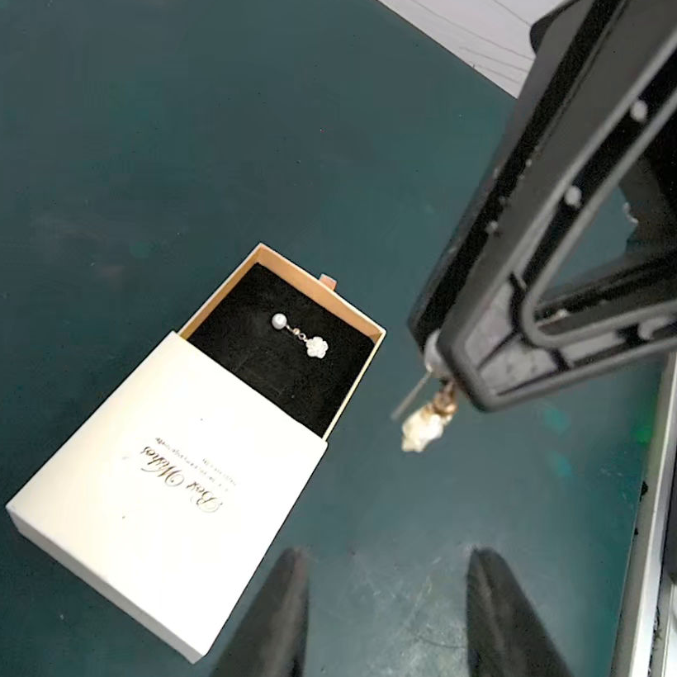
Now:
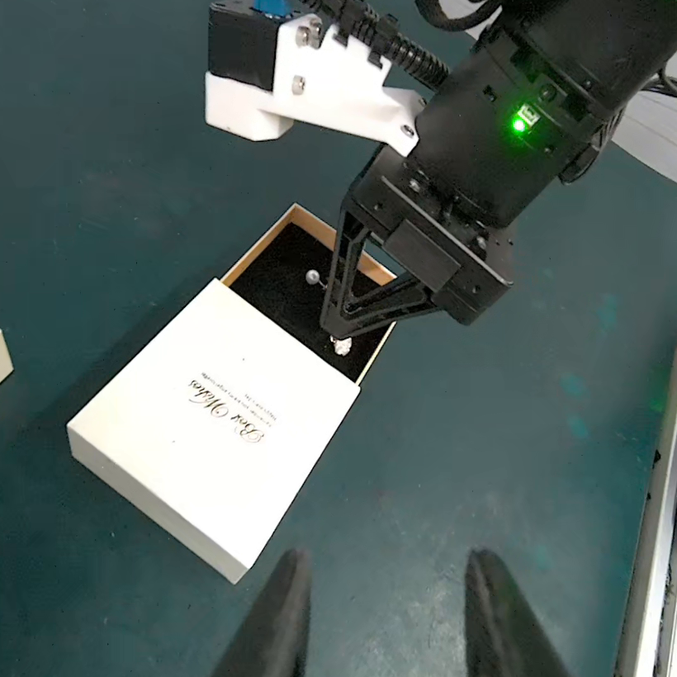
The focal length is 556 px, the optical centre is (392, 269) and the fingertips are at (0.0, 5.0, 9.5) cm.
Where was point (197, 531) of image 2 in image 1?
[149, 615]
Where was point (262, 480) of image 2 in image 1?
[220, 552]
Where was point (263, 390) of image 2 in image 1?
[223, 452]
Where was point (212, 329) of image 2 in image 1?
[168, 388]
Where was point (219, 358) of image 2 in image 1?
[175, 420]
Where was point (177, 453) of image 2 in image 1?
[128, 529]
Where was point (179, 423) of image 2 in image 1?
[130, 495]
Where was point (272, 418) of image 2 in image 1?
[231, 483]
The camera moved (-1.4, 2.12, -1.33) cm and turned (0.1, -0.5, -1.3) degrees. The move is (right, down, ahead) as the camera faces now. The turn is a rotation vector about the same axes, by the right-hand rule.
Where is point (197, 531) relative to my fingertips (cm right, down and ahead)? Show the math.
In image 1: (149, 615)
Lens distortion: small
With the camera's turn undone = (149, 615) rotated by (-0.1, 0.5, 1.3) degrees = (147, 609)
Shift in y = 609 - 531 = 78 px
Pixels from centre = 609 - 269 = 340 px
Depth = (focal length * move down - pixels from centre * move ahead) / shift = (556 * 2.12 - 340 * (-1.33)) / 78 = (1178.72 - (-452.2)) / 78 = 1630.92 / 78 = 20.9 cm
Right of the camera ~ -7.3 cm
Down from the camera ~ 9.2 cm
Offset = (right, down, depth) - fingertips = (-7.3, 9.2, 20.9) - (0.0, 5.0, 9.5) = (-7.3, 4.2, 11.4) cm
Would closing now pinch that exact spot? no
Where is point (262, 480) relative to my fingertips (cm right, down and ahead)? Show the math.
In image 1: (220, 552)
Lens distortion: small
With the camera's turn undone = (220, 552) rotated by (-0.1, 0.5, 1.3) degrees = (219, 549)
Shift in y = 549 - 480 = 69 px
Pixels from centre = 549 - 269 = 280 px
Depth = (focal length * move down - pixels from centre * move ahead) / shift = (556 * 2.12 - 280 * (-1.33)) / 69 = (1178.72 - (-372.4)) / 69 = 1551.12 / 69 = 22.5 cm
Right of the camera ~ -5.3 cm
Down from the camera ~ 8.0 cm
Offset = (right, down, depth) - fingertips = (-5.3, 8.0, 22.5) - (0.0, 5.0, 9.5) = (-5.3, 3.0, 13.0) cm
Would closing now pinch that exact spot? no
